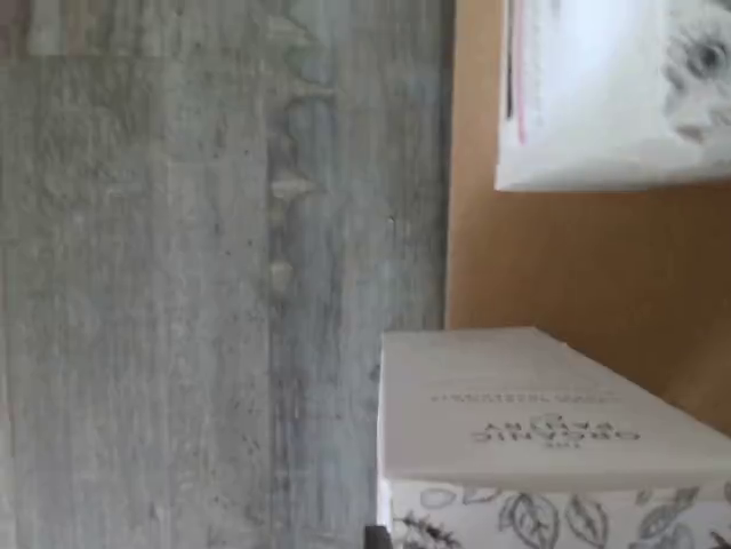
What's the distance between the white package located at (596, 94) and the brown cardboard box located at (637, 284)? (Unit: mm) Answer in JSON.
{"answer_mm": 166}

